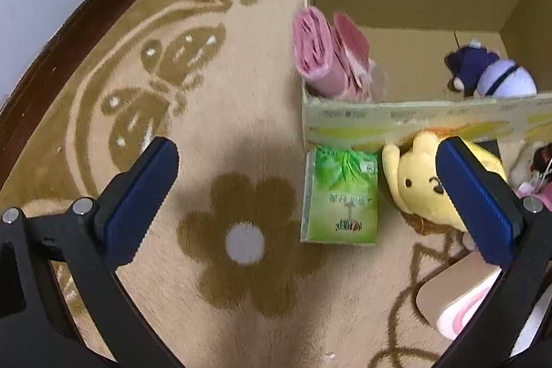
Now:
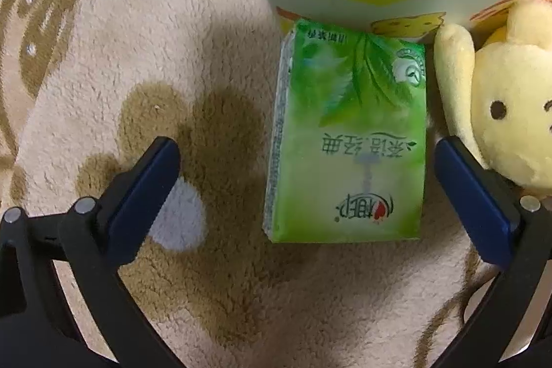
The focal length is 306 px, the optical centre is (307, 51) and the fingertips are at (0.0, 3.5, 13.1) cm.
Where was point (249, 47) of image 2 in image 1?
[287, 155]
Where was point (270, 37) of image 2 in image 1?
[298, 150]
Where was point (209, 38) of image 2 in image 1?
[265, 151]
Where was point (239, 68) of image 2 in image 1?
[282, 166]
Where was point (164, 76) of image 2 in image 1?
[238, 170]
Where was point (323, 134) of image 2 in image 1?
[329, 194]
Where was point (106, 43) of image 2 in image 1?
[195, 148]
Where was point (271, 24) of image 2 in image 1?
[298, 142]
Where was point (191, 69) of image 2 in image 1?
[255, 167]
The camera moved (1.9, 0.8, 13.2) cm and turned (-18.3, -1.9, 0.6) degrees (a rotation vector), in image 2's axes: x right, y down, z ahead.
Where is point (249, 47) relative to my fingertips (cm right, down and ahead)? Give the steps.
Match in image 1: (287, 155)
Lens distortion: small
With the camera's turn undone = (287, 155) rotated by (18.3, 1.9, -0.6) degrees = (299, 54)
Disparity in x = 299 - 249 = 50 px
Pixels from centre = 299 - 307 = -8 px
Depth = (focal length × move right - pixels from centre × move ahead) / disparity = (306 × 1.9 - (-8) × 13.2) / 50 = (581.4 - (-105.6)) / 50 = 687 / 50 = 13.7 cm
Right of the camera = (x - centre x) × depth / focal length = (249 - 307) × 13.7 / 306 = -2.6 cm
Down from the camera = (y - centre y) × depth / focal length = (47 - 51) × 13.7 / 306 = -0.2 cm
Offset = (right, down, depth) - fingertips = (-2.6, -0.2, 13.7) - (0.0, 3.5, 13.1) = (-2.6, -3.7, 0.6) cm
Would closing now pinch that exact spot? no
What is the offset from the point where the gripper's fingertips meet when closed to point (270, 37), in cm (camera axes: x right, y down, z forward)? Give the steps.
Match in image 1: (298, 150)
Lens distortion: small
With the camera's turn undone = (298, 150) rotated by (18.3, 1.9, -0.6) degrees = (309, 49)
Disparity in x = 309 - 270 = 39 px
Pixels from centre = 309 - 307 = 2 px
Depth = (focal length × move right - pixels from centre × move ahead) / disparity = (306 × 1.9 - 2 × 13.2) / 39 = (581.4 - 26.4) / 39 = 555 / 39 = 14.2 cm
Right of the camera = (x - centre x) × depth / focal length = (270 - 307) × 14.2 / 306 = -1.7 cm
Down from the camera = (y - centre y) × depth / focal length = (37 - 51) × 14.2 / 306 = -0.6 cm
Offset = (right, down, depth) - fingertips = (-1.7, -0.6, 14.2) - (0.0, 3.5, 13.1) = (-1.7, -4.1, 1.1) cm
Would closing now pinch that exact spot? no
